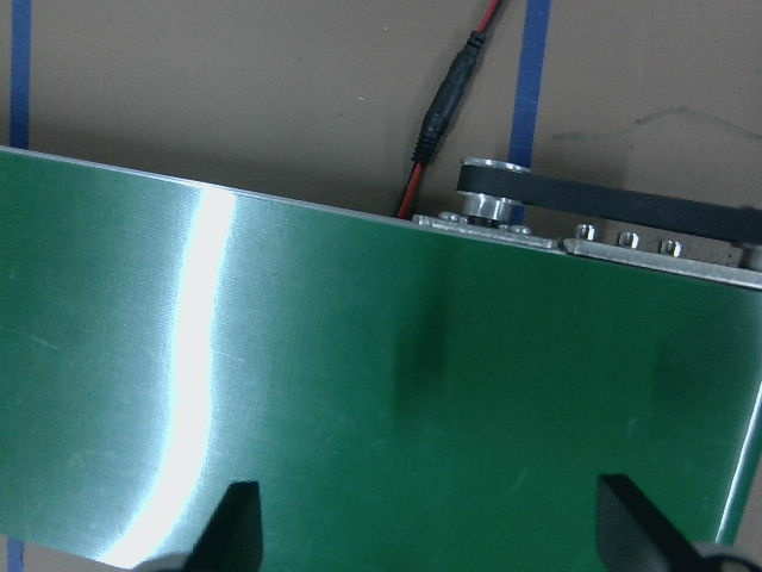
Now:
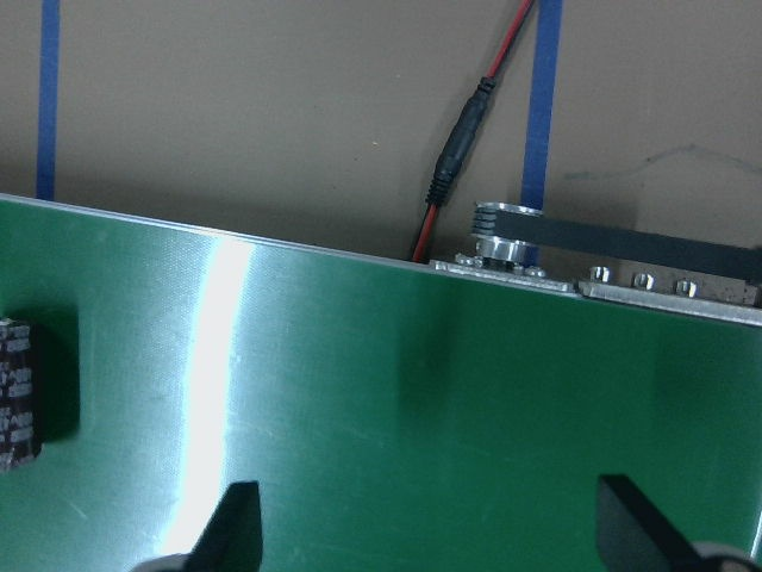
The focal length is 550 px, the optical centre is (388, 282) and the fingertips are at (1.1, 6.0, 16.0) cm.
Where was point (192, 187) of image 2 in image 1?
[173, 141]
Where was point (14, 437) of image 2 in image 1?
out of view
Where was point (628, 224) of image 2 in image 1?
[615, 185]
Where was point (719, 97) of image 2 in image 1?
[711, 58]
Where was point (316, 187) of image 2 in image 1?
[301, 143]
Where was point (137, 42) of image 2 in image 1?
out of view
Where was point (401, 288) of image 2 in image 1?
[388, 246]
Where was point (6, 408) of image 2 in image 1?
out of view
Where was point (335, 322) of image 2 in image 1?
[323, 285]
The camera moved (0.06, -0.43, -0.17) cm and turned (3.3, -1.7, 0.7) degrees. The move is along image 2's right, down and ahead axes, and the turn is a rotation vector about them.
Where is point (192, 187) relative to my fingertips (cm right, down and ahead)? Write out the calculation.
Same point in image 1: (173, 141)
Lens distortion: small
With the camera's turn undone = (173, 141) rotated by (-3.3, 1.7, -0.7) degrees = (193, 178)
Parallax in y = 178 - 187 = -9 px, too small to triangulate
Depth by eye ~ 27.0 cm
Right of the camera = (x - centre x) * depth / focal length = (192 - 388) * 27.0 / 550 = -9.6 cm
Down from the camera = (y - centre y) * depth / focal length = (187 - 282) * 27.0 / 550 = -4.7 cm
Offset = (right, down, depth) - fingertips = (-9.6, -4.7, 27.0) - (1.1, 6.0, 16.0) = (-10.7, -10.7, 11.0) cm
Is that point where the fingertips would close? no
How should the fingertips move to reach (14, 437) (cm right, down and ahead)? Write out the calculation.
Same point in image 1: out of view, so can't triangulate
Depth by eye ~ 20.4 cm
Right of the camera = (x - centre x) * depth / focal length = (14 - 388) * 20.4 / 550 = -13.9 cm
Down from the camera = (y - centre y) * depth / focal length = (437 - 282) * 20.4 / 550 = 5.7 cm
Offset = (right, down, depth) - fingertips = (-13.9, 5.7, 20.4) - (1.1, 6.0, 16.0) = (-15.0, -0.3, 4.4) cm
Is that point where the fingertips would close? no
